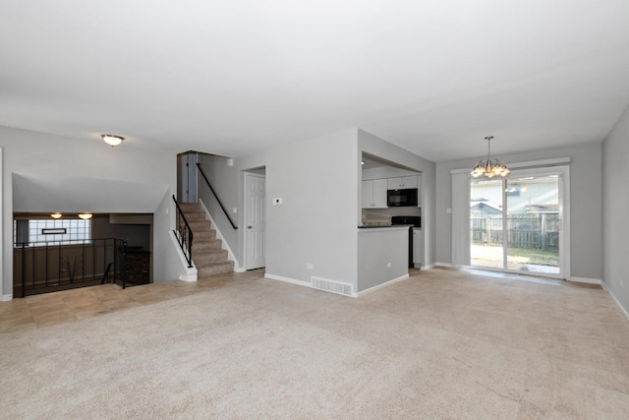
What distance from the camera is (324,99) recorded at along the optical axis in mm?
3469

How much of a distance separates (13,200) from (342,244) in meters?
5.32

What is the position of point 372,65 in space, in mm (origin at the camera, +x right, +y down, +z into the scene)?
(523, -1292, 2688)

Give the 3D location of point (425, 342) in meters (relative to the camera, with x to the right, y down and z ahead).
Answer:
(1.08, 1.30, 2.94)

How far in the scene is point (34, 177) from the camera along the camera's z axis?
15.6ft

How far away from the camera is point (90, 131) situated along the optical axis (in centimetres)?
462

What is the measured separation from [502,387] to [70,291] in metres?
5.88

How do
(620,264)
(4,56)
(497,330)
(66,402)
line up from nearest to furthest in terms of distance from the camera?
(66,402) → (4,56) → (497,330) → (620,264)

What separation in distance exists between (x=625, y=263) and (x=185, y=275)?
21.7 feet

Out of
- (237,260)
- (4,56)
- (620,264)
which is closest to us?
(4,56)

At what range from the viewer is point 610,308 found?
13.1 feet

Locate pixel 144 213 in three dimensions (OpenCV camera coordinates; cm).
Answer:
(-410, 10, 728)

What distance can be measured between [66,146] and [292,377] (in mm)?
5245

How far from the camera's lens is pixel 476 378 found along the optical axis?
230 cm

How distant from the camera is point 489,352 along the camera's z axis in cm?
273

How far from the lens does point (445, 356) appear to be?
2.65m

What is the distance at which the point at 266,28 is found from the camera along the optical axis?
7.06ft

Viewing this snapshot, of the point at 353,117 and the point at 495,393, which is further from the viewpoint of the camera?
the point at 353,117

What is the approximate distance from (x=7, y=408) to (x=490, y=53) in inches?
170

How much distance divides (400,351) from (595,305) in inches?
133

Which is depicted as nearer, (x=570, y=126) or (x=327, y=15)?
(x=327, y=15)

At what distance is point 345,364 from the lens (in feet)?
8.25

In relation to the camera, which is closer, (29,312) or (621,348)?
(621,348)
